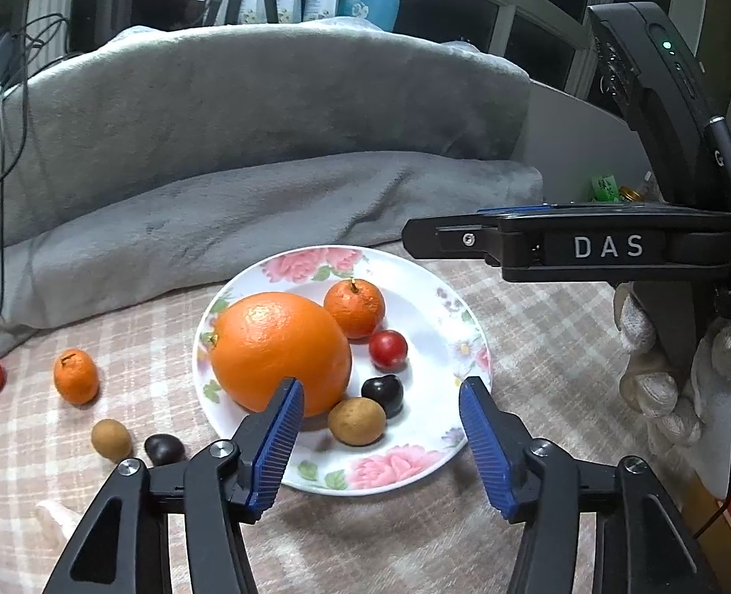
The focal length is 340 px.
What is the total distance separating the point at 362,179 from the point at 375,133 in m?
0.055

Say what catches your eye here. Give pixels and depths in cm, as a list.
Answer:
- dark plum [164, 448]: 14.3 cm
- tan longan [357, 421]: 16.1 cm
- rolled grey blanket [258, 207]: 26.1 cm
- white floral plate [432, 294]: 23.9 cm
- mandarin [354, 307]: 21.2 cm
- red cherry tomato [388, 348]: 20.3 cm

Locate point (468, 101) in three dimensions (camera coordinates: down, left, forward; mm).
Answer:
(-218, -112, 315)

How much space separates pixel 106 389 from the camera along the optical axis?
17.4 cm

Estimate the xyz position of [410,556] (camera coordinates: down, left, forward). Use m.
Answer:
(0.133, -0.021, 0.133)

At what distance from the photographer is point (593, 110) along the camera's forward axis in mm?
413

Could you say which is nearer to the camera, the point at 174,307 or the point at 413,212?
the point at 174,307

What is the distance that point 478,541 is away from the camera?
0.453ft

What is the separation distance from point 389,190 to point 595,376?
252 mm

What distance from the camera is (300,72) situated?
226 mm

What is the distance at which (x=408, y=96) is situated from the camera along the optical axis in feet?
0.934

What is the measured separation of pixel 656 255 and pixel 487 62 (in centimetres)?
34.2

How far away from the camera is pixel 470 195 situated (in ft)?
1.117

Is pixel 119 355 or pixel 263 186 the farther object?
pixel 263 186

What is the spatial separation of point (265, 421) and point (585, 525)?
0.207 metres

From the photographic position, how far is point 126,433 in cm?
14.7

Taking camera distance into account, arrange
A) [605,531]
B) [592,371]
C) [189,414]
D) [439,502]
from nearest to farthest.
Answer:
[605,531]
[439,502]
[189,414]
[592,371]

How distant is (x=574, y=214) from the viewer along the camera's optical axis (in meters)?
0.081
